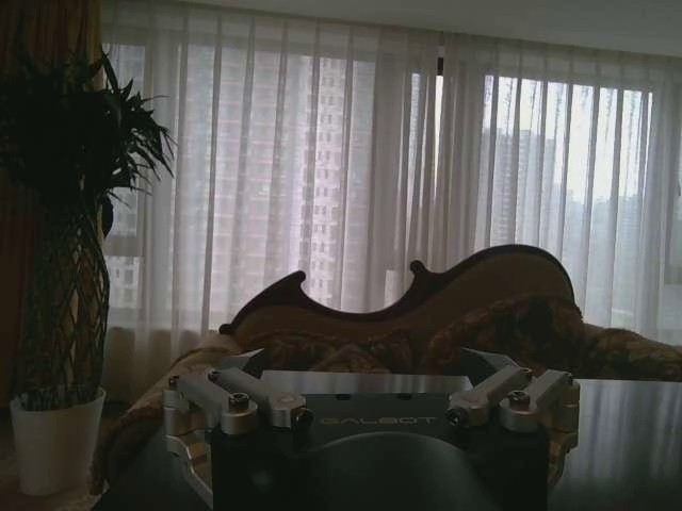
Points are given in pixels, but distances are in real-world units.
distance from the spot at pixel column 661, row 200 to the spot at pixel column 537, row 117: 1.0 m.
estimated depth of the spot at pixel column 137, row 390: 2.4 m.
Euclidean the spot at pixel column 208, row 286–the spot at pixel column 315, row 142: 1.0 m.
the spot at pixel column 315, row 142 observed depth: 2.5 m.
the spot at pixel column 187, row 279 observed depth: 2.4 m.
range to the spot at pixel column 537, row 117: 2.6 m.
